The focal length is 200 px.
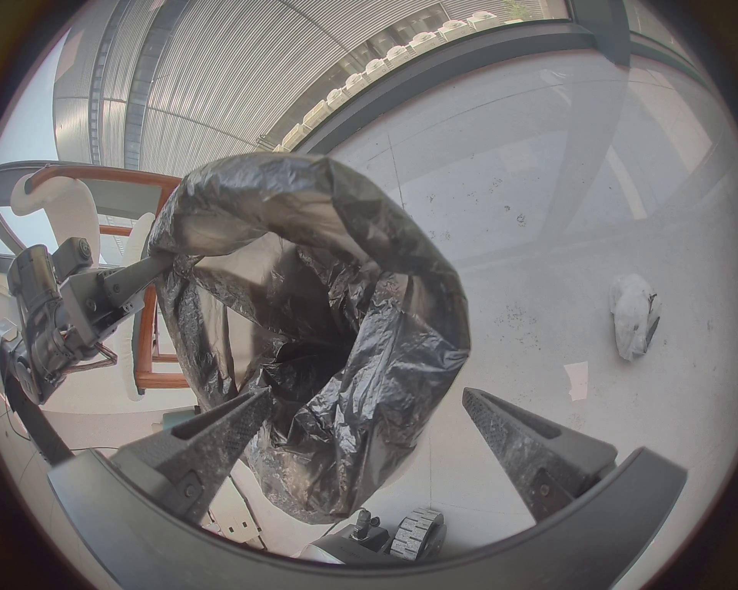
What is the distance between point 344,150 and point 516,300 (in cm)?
57.9

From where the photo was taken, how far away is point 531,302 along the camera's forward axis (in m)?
0.242

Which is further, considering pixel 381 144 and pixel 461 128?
pixel 381 144

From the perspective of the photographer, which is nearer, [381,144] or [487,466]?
[487,466]

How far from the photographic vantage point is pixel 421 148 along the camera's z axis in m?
0.360

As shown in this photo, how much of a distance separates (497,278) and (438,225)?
13.8cm

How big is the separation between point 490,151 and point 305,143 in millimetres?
567

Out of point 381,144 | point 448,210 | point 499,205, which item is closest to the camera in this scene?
point 499,205

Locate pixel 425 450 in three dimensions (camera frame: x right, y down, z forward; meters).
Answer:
(0.110, 0.294, 0.316)

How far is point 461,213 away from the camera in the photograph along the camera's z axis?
12.27 inches

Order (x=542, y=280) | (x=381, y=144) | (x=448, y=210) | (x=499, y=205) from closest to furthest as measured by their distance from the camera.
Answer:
(x=542, y=280) < (x=499, y=205) < (x=448, y=210) < (x=381, y=144)

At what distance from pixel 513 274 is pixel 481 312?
0.249 ft

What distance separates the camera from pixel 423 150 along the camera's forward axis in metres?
0.358

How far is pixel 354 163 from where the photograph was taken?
47.8cm

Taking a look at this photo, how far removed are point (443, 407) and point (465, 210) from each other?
343mm

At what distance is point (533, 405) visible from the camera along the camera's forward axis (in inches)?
8.74

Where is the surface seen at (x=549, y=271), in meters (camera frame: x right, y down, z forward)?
(0.263, -0.036, 0.226)

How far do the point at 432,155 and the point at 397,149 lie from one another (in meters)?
0.098

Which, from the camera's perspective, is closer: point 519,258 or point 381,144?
point 519,258

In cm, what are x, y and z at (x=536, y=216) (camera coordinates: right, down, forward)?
(25.9, -12.3, 23.6)

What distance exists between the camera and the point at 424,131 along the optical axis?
35.7 centimetres

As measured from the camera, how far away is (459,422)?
28.8 cm

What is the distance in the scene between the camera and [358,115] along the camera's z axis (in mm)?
428
